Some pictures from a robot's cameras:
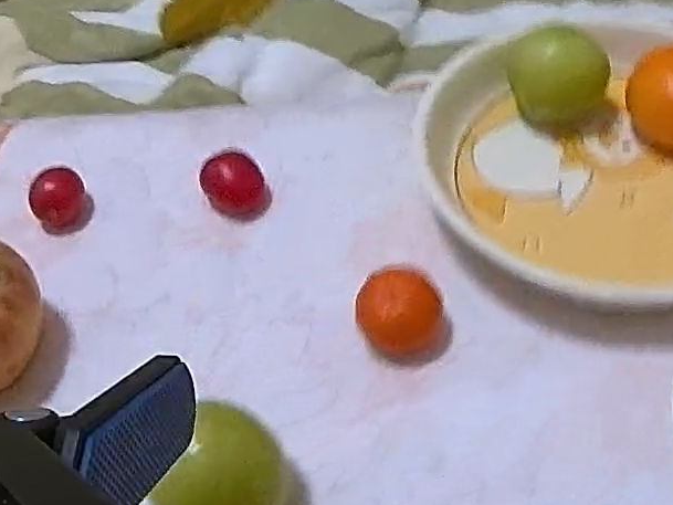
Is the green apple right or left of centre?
Right.

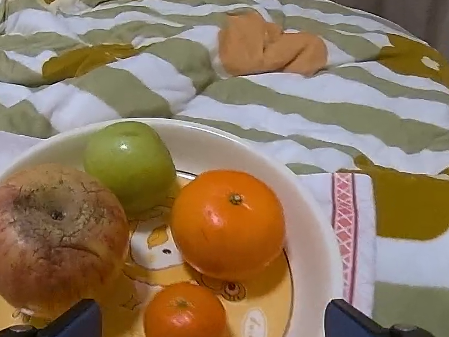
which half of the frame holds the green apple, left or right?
Left.

